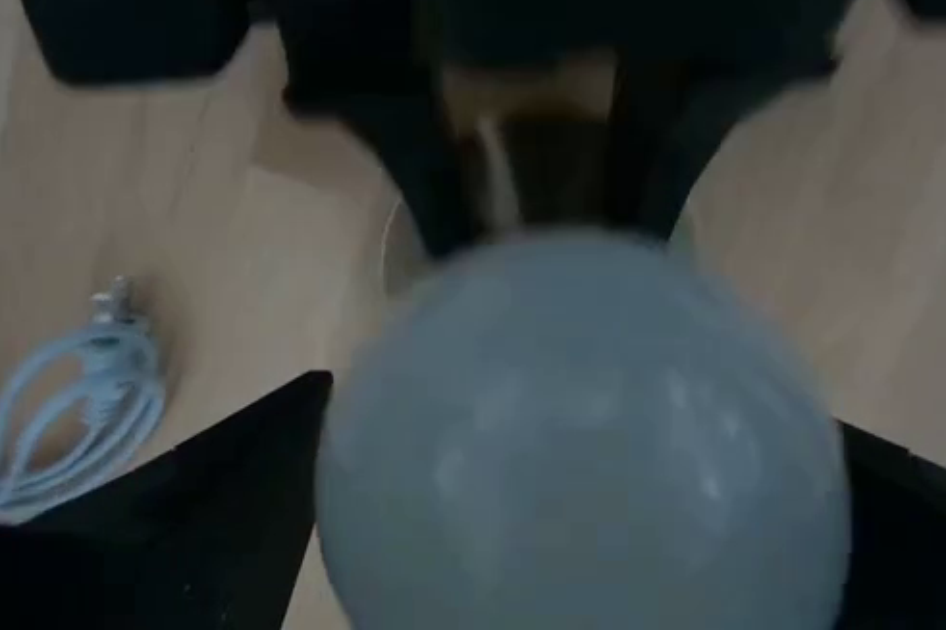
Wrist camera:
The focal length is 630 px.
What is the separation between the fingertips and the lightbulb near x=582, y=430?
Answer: 4.4 centimetres
